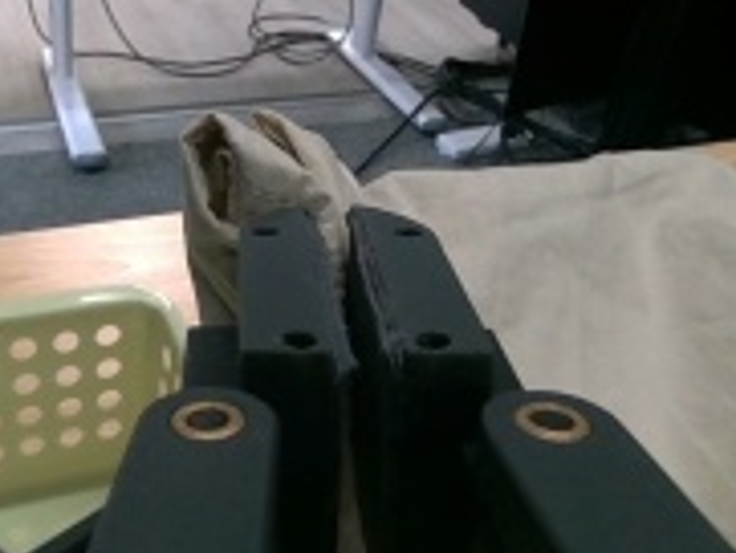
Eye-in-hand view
| depth to the surface at x=526, y=95 | 5.6 feet |
| the surface at x=498, y=107 observed depth | 6.7 feet |
| farther from viewpoint the surface at x=180, y=286 vs the surface at x=286, y=38 | The surface at x=286, y=38 |
| the surface at x=250, y=412 depth (from camera) | 0.2 feet |
| the surface at x=22, y=46 range from camera | 6.7 feet |
| 3D dist the surface at x=221, y=83 to the surface at x=498, y=107 | 2.1 feet |
